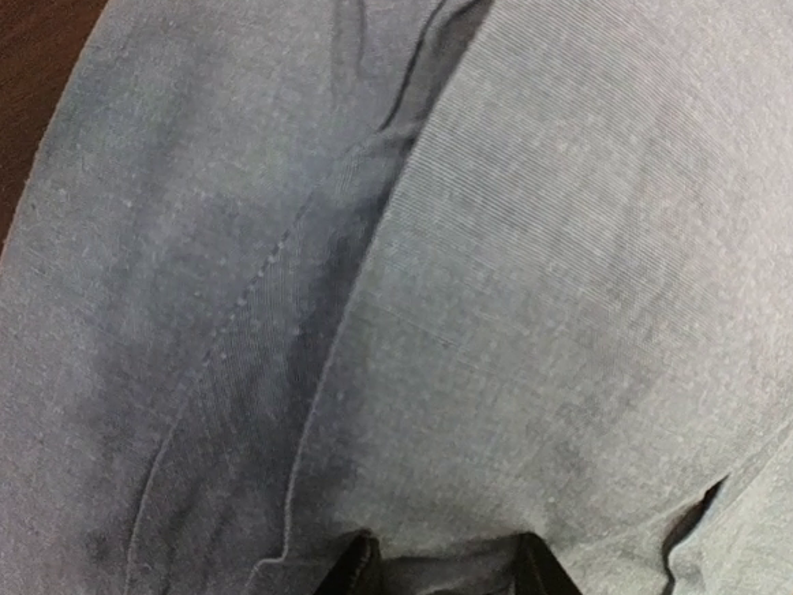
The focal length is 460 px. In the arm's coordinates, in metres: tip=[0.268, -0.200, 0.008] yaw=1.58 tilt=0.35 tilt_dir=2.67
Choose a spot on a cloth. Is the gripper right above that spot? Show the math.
Cloth: at (542, 250)
Spot straight below the gripper: (447, 556)
Gap right in the image ≈ 0.017 m
Gap up in the image ≈ 0.066 m
Image right, in the arm's axes = (cos(yaw), sin(yaw)) = (cos(1.58), sin(1.58)) = (-0.009, 1.000)
Image up, in the arm's axes = (-sin(yaw), cos(yaw)) = (-1.000, -0.009)
Move = gap right × image right + gap up × image up = 0.017 × (-0.009, 1.000) + 0.066 × (-1.000, -0.009) = (-0.066, 0.016) m
Goal = tip + move = (0.268, -0.200) + (-0.066, 0.016) = (0.202, -0.184) m
Length of the move = √((-0.066)² + 0.016²) = 0.068 m
Lined up (within 0.02 m)? 0.068 ≥ 0.02, so no
